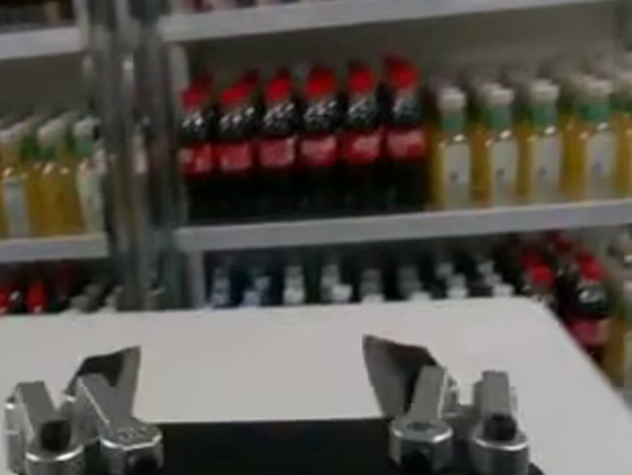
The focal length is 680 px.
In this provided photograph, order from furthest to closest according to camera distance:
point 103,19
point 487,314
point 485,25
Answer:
point 485,25, point 103,19, point 487,314

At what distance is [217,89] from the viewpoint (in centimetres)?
139.6

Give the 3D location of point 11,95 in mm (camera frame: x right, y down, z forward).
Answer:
(-682, -317, 1438)

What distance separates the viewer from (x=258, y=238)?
3.774 ft

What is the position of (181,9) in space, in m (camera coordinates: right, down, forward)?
(-0.226, -0.379, 1.098)

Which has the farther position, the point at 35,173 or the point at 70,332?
the point at 35,173

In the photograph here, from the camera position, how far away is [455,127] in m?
1.126

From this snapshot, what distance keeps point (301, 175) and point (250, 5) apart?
0.298m

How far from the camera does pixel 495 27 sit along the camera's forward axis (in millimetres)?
1418

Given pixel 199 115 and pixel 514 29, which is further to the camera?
pixel 514 29

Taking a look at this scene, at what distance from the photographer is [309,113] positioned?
1128 mm

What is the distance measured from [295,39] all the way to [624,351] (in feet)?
2.751

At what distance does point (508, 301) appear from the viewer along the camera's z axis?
0.635 meters

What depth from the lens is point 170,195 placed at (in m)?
1.149

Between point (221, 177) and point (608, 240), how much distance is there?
75.3 cm

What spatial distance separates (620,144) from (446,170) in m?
0.270

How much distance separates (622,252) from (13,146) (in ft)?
3.693

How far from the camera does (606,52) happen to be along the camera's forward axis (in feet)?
4.713

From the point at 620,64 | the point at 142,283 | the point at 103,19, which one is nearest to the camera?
the point at 103,19

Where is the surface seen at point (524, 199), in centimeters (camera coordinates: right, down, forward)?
(33.8, -6.3, 115.7)

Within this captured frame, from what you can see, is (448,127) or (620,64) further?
(620,64)

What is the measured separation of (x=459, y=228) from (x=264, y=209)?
0.324 metres

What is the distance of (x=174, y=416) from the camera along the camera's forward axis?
47.6 cm
